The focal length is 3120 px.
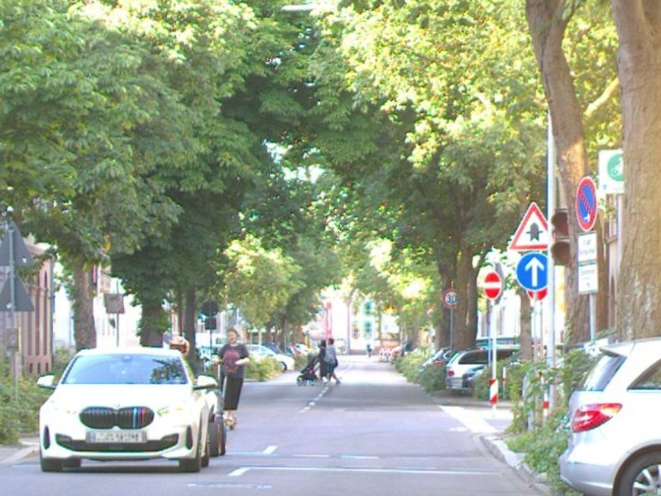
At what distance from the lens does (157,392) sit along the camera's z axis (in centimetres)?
3490

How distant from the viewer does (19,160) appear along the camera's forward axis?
45.7m

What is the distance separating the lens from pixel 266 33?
225 ft

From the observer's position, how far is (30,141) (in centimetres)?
5403

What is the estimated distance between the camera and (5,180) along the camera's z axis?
47.6m

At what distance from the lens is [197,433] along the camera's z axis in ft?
114

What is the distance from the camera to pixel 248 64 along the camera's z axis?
67257mm

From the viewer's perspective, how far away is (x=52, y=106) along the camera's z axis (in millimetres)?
45023
